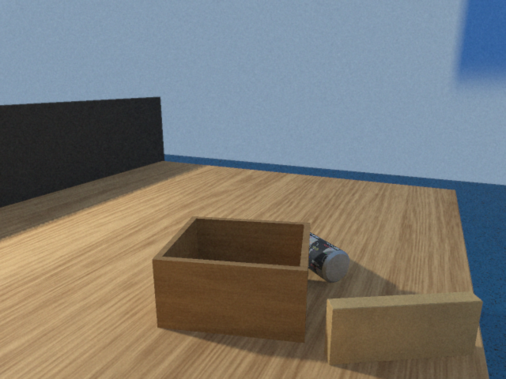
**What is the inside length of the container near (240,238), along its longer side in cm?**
16.6

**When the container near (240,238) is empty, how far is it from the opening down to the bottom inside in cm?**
8.5

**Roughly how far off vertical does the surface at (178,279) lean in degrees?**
0

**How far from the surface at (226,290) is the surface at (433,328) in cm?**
23.2

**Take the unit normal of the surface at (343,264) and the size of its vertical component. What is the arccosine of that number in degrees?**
90

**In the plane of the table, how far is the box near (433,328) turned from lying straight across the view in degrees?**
5

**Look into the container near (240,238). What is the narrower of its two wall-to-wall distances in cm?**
13.6

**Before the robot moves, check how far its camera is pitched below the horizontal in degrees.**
16

